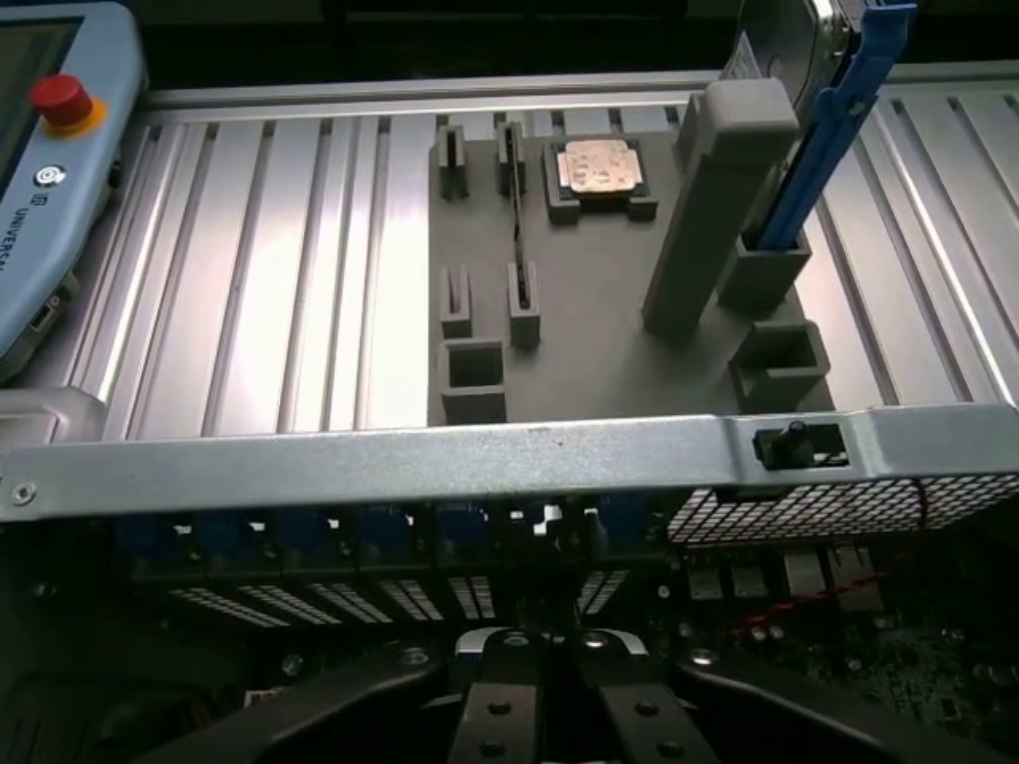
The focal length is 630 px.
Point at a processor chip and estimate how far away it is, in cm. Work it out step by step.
Position in the image: (593, 166)
Edges: (559, 169), (639, 164)
Span in the image = sqrt((639 - 559)^2 + (169 - 164)^2) = 80 px
Real span ≈ 5.0 cm
Depth = focal length * real span / span in the image = 630 * 5.0 / 80 = 39.4 cm
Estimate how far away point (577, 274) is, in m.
0.371
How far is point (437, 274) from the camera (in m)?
0.372
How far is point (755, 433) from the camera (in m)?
0.139
